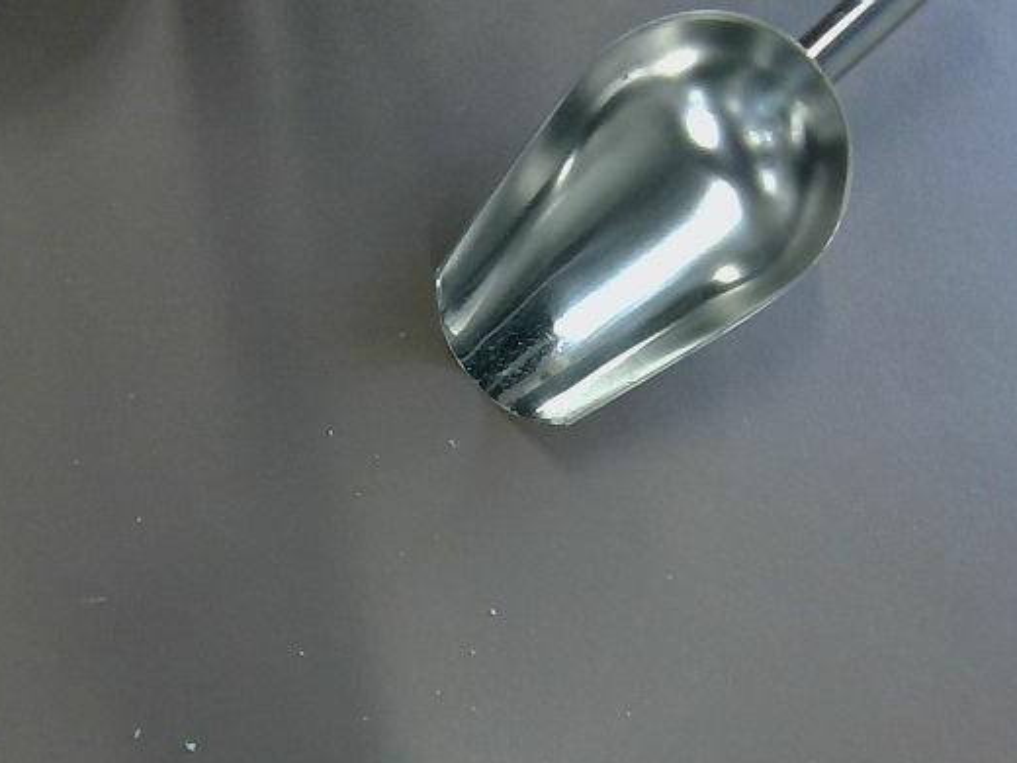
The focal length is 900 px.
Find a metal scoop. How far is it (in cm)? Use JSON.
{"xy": [652, 224], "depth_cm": 30.5}
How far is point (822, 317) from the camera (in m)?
0.332
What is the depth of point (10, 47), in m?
0.326
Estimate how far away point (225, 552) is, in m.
0.325
